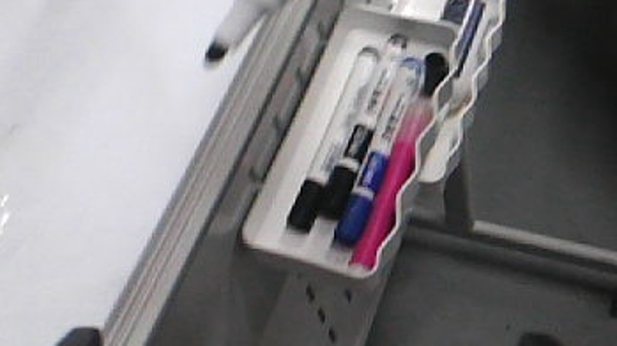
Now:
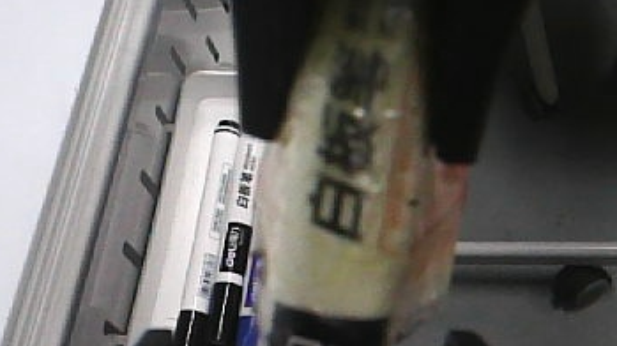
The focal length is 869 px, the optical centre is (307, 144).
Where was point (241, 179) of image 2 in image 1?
[372, 93]
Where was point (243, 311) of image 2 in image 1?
[354, 190]
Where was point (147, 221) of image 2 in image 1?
[293, 107]
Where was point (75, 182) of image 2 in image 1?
[272, 39]
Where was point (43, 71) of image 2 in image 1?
out of view
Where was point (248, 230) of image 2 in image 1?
[370, 132]
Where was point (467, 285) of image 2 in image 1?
[533, 277]
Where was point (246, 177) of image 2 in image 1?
[377, 93]
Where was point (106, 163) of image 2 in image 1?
[296, 33]
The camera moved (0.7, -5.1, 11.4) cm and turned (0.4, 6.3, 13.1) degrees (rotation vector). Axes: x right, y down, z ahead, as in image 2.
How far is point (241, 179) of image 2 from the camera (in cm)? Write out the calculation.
In image 1: (372, 93)
Lens distortion: small
Without the rotation = (372, 93) rotated by (-0.4, -6.3, -13.1) degrees = (265, 97)
Shift in y = 97 - 179 = -82 px
Pixels from centre = 97 - 144 = -47 px
Depth = (focal length * move down - pixels from centre * move ahead) / shift = (869 * (-5.1) - (-47) * 11.4) / (-82) = (-4431.9 - (-535.8)) / (-82) = -3896.1 / (-82) = 47.5 cm
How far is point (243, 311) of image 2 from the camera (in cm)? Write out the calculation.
In image 1: (354, 190)
Lens distortion: small
Without the rotation = (354, 190) rotated by (-0.4, -6.3, -13.1) degrees = (269, 195)
Shift in y = 195 - 311 = -116 px
Pixels from centre = 195 - 144 = 51 px
Depth = (focal length * move down - pixels from centre * move ahead) / shift = (869 * (-5.1) - 51 * 11.4) / (-116) = (-4431.9 - 581.4) / (-116) = -5013.3 / (-116) = 43.2 cm
